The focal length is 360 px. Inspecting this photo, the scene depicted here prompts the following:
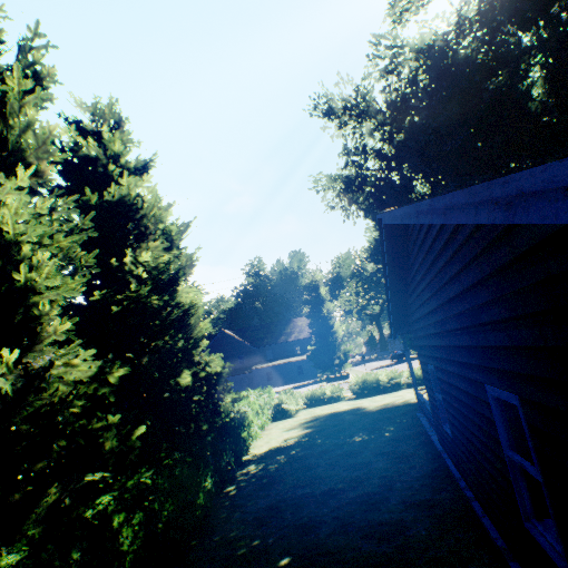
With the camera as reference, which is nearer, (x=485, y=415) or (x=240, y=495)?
(x=485, y=415)

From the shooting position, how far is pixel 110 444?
6399 mm

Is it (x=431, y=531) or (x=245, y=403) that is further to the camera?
(x=245, y=403)

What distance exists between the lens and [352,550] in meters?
6.10

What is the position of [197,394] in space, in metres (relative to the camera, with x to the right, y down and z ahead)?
(-2.52, 3.29, 10.59)

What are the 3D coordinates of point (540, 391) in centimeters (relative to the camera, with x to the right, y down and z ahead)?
(208, 87, 277)

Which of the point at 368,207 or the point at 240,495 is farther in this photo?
the point at 368,207

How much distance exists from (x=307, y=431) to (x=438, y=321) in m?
12.5

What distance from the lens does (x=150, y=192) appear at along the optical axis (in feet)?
40.2

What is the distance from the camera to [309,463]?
38.5 ft

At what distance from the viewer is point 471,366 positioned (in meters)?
4.73

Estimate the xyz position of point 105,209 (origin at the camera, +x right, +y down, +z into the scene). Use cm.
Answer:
(-555, -229, 1144)

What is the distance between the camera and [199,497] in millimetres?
8570

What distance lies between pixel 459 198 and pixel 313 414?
70.4 ft

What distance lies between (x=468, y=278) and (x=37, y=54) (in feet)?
31.7

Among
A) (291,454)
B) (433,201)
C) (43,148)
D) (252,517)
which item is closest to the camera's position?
(433,201)

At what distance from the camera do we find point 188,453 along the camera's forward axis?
894cm

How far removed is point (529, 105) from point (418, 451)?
17393 millimetres

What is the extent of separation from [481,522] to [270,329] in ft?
201

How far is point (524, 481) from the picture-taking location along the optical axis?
3.90 m

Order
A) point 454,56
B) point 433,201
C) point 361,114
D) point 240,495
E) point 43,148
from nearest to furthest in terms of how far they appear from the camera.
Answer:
1. point 433,201
2. point 43,148
3. point 240,495
4. point 454,56
5. point 361,114

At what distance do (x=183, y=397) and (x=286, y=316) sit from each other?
6341cm

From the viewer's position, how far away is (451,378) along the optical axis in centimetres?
628
